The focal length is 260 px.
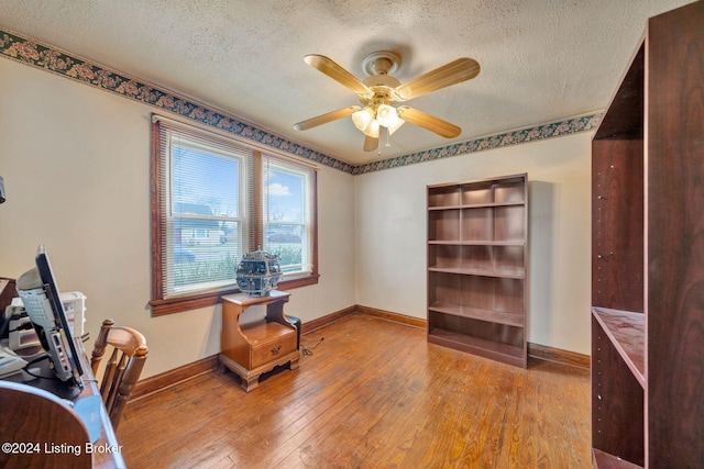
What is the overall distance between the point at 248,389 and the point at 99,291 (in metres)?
1.31

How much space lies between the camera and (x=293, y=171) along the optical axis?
10.7ft

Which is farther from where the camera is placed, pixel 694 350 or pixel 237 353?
pixel 237 353

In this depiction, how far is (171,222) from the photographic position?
86.0 inches

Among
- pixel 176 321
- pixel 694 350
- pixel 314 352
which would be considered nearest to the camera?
pixel 694 350

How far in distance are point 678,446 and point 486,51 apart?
1991 millimetres

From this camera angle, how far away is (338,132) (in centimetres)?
293

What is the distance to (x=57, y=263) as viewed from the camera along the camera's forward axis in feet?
5.51

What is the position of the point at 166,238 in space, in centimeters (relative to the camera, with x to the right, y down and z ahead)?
(-155, 4, 215)

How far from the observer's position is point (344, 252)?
4.04m

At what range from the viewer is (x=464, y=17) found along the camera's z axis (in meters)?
1.41

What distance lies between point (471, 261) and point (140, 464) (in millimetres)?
3232

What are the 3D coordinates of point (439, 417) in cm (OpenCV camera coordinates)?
(62, 131, 184)

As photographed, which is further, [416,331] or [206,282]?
[416,331]

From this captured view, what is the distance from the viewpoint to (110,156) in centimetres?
188

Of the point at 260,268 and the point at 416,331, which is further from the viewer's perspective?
the point at 416,331

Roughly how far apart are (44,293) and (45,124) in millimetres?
1666

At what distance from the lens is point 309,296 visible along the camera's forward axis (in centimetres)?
342

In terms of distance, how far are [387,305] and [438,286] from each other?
0.91 metres

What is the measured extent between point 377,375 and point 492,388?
0.97m

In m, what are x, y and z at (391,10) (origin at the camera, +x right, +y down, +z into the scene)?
(0.21, -1.19, 1.36)

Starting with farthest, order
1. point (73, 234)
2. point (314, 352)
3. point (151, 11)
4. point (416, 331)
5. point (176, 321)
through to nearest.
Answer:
point (416, 331)
point (314, 352)
point (176, 321)
point (73, 234)
point (151, 11)

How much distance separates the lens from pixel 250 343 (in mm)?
2180
